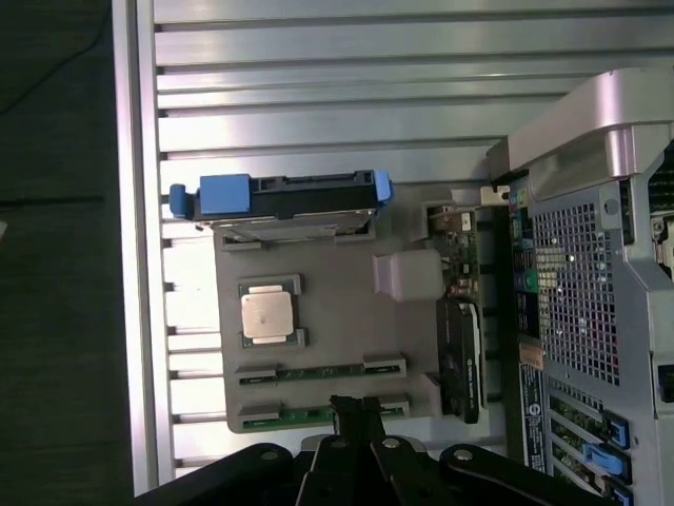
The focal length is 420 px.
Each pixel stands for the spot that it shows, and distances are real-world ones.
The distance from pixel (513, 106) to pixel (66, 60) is 138.3 cm.
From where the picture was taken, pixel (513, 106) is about 38.9 cm away.
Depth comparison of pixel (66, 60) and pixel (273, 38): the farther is pixel (66, 60).
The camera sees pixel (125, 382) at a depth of 120.2 cm.
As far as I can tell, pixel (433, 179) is 38.4 cm from the camera.
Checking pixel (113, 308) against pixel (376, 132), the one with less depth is pixel (376, 132).
